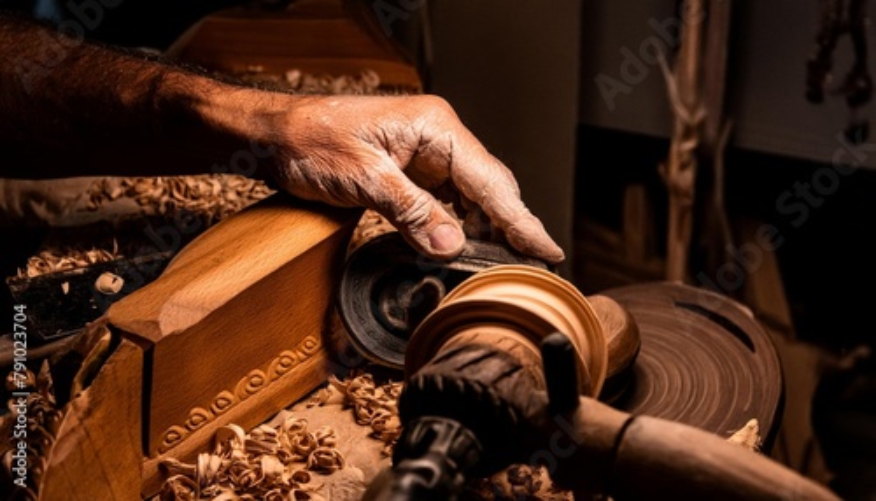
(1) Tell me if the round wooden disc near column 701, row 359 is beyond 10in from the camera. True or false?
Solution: true
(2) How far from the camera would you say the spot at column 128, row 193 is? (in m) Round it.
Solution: 1.05m
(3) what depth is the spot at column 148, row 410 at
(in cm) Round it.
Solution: 72cm
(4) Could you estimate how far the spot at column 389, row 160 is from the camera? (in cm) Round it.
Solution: 80cm
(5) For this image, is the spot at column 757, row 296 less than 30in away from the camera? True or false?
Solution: false
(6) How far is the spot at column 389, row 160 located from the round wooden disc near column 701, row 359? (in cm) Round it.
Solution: 25cm
